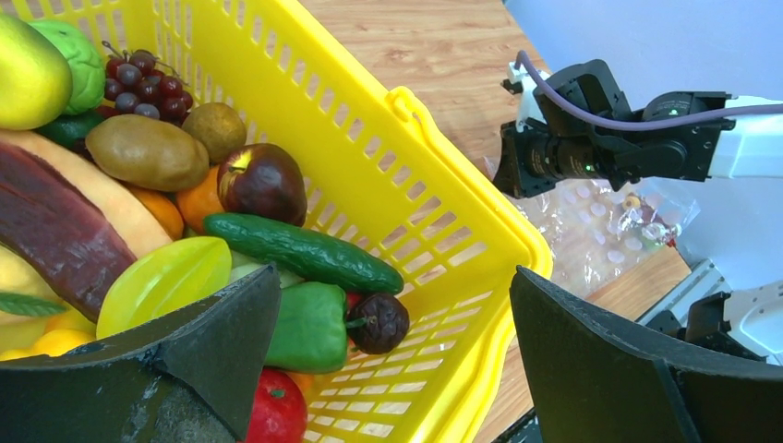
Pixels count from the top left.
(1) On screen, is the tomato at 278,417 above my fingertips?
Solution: no
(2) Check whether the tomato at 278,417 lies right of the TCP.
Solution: no
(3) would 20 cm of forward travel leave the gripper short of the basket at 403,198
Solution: no
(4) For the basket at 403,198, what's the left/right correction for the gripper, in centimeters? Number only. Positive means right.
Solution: +0.5
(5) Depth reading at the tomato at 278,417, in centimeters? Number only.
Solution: 25.6
